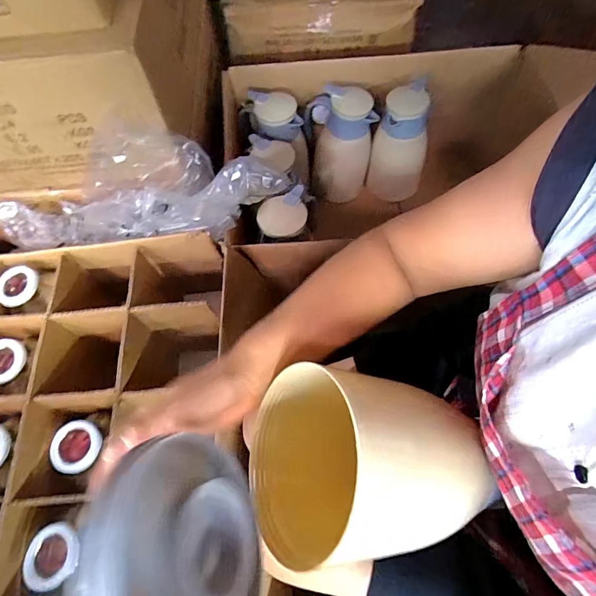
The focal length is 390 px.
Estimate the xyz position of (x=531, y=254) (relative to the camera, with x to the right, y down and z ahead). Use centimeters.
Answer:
(17.4, -3.2, 29.3)

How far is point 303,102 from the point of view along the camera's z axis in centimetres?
94.3

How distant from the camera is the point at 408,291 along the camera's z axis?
1.322 ft

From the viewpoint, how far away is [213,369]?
1.076 ft

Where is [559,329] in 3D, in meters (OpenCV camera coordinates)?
(0.163, 0.020, 0.246)

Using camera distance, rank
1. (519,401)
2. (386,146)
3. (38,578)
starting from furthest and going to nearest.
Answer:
(386,146) → (38,578) → (519,401)

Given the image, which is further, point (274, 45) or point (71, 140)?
point (274, 45)

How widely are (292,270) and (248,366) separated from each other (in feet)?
1.107

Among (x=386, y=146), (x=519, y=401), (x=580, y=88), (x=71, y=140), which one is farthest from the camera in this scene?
(x=580, y=88)

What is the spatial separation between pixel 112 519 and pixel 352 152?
867 mm

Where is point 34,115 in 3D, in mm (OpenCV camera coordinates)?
(-349, -242, 523)

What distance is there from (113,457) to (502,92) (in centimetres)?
109.3

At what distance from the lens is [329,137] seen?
2.894 feet

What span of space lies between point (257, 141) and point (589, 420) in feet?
2.308

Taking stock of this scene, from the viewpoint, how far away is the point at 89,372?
0.649 meters

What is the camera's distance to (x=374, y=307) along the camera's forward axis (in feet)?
1.288

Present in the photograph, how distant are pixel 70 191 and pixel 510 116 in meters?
1.033

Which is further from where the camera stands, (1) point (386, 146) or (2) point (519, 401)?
(1) point (386, 146)

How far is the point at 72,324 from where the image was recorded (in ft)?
1.801

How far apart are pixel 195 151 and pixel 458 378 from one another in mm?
503

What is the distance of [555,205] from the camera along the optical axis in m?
0.243

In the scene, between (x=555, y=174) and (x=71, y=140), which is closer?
(x=555, y=174)

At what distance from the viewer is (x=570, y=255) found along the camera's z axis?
0.796ft
